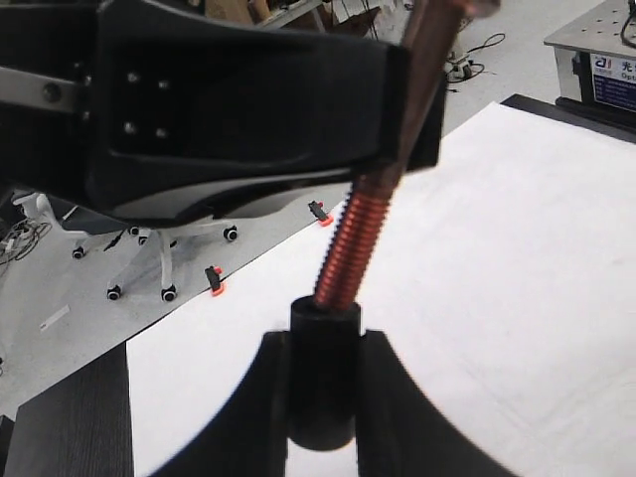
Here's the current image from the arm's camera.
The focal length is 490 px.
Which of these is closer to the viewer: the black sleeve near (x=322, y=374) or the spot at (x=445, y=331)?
The black sleeve near (x=322, y=374)
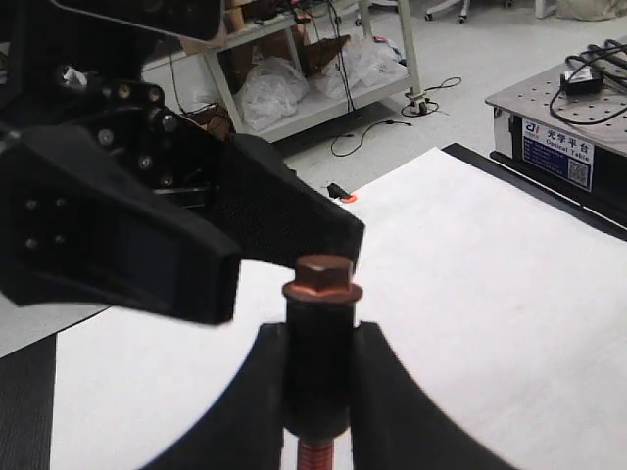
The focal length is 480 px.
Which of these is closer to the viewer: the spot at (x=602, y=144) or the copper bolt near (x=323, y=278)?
The copper bolt near (x=323, y=278)
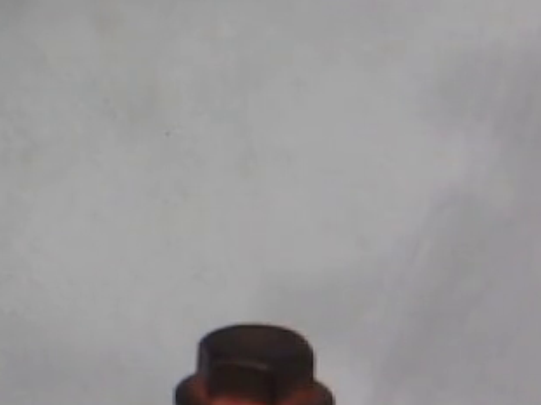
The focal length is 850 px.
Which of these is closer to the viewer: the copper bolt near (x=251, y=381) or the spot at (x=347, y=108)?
The copper bolt near (x=251, y=381)
